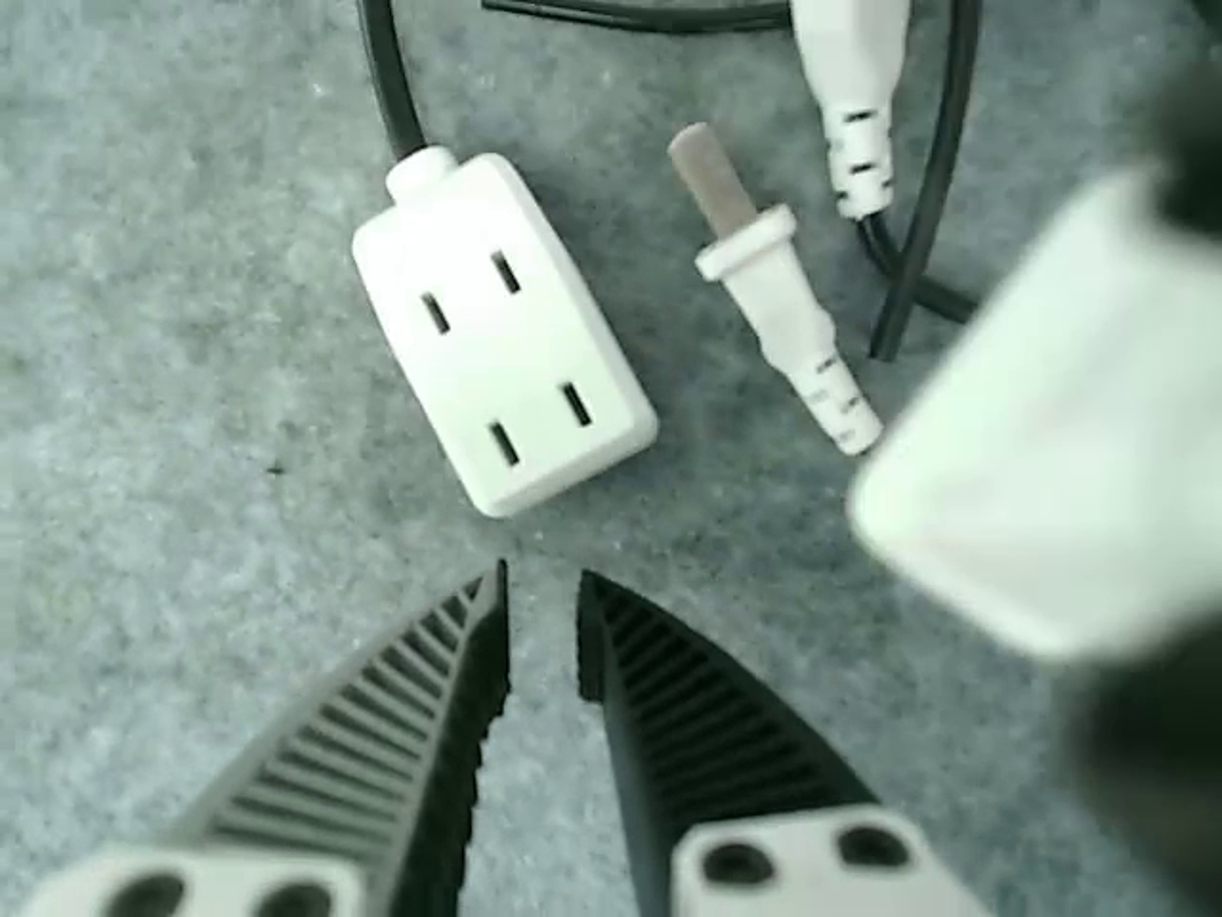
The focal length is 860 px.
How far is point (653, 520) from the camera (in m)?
0.135
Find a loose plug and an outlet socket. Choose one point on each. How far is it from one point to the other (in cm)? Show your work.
Loose plug: pixel (770, 276), depth ≈ 11.8 cm
Outlet socket: pixel (501, 354), depth ≈ 11.9 cm
Gap across the image ≈ 3.8 cm
Depth gap = 11.9 - 11.8 = 0.1 cm
Straight-line distance = √(gap across the image² + depth gap²) = √(3.8² + 0.1²) = 3.8 cm
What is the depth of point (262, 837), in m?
0.072
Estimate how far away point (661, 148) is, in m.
0.132
